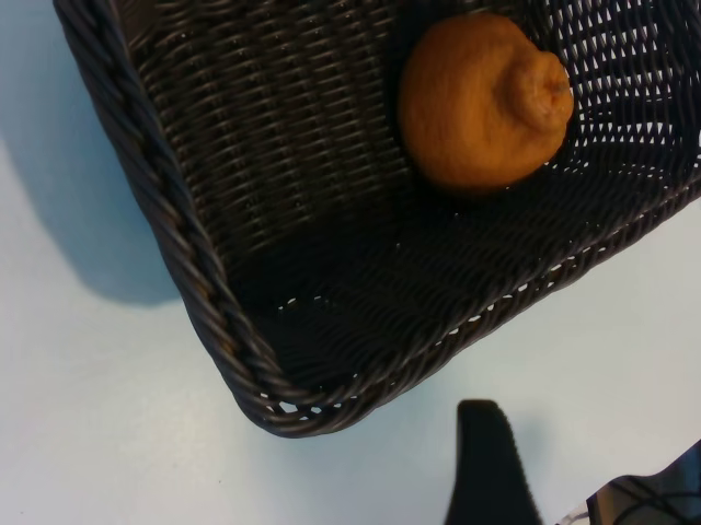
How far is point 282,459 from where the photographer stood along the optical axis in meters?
0.33

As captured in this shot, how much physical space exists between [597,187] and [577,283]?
0.11 meters

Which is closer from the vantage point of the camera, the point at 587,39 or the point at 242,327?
the point at 242,327

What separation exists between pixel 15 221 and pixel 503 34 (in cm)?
25.2

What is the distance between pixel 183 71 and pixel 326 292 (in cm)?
13.1

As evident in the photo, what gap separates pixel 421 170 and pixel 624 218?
0.11 m

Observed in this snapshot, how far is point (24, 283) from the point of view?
0.25 metres

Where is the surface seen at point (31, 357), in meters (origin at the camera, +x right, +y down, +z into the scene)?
(-0.145, 0.048, 0.253)

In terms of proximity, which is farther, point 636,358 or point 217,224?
point 636,358

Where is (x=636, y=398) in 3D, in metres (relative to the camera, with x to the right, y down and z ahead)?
(0.231, 0.124, 0.473)

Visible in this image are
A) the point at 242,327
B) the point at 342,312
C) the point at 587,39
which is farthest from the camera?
the point at 587,39

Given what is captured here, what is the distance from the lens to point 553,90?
296mm

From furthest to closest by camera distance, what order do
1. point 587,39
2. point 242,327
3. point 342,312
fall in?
point 587,39 > point 342,312 > point 242,327

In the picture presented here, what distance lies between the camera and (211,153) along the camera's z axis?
28.2 cm

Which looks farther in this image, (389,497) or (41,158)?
(389,497)

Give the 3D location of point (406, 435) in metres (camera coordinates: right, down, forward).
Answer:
(0.032, 0.120, 0.366)

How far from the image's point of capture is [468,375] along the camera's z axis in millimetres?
380

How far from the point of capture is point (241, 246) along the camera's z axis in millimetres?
293

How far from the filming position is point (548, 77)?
0.29 metres

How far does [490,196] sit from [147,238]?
0.20 meters

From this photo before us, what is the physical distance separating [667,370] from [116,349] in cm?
44.4

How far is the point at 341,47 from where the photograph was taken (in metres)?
0.32

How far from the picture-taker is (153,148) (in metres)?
0.19
